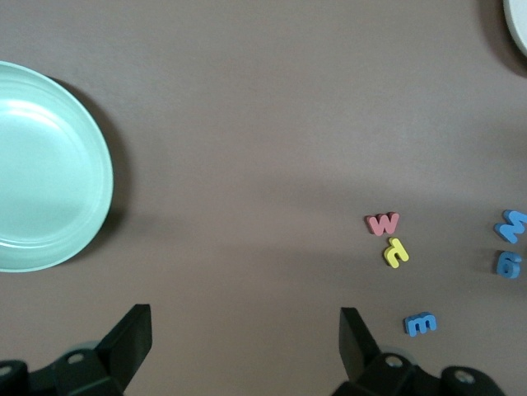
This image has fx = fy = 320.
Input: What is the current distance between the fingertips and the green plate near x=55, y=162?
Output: 0.27 m.
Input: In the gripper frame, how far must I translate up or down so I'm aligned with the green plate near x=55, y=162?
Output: Up by 0.09 m.
